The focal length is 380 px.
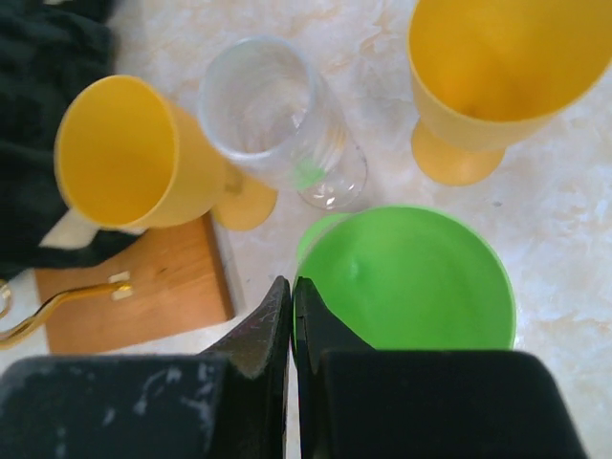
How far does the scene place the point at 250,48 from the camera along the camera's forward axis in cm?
17.4

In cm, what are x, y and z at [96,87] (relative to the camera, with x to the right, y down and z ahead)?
(-11.9, -8.3, 21.1)

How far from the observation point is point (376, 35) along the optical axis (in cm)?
33.5

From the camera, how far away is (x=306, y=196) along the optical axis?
0.346 m

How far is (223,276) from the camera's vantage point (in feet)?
1.171

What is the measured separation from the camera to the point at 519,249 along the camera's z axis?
0.300m

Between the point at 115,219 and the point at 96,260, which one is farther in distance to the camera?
the point at 96,260

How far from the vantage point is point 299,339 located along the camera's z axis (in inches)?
3.34

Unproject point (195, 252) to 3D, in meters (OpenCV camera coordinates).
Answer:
(-0.104, 0.019, 0.352)

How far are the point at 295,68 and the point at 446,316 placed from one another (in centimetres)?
13.7

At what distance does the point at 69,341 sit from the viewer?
15.31 inches

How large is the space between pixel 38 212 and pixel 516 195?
1.289 feet

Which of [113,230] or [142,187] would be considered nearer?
[142,187]

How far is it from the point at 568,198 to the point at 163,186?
31.6 cm

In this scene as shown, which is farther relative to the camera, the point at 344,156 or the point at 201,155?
the point at 344,156

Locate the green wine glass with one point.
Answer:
(406, 281)

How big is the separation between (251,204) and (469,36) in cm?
22.2

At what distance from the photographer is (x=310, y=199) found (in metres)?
0.346
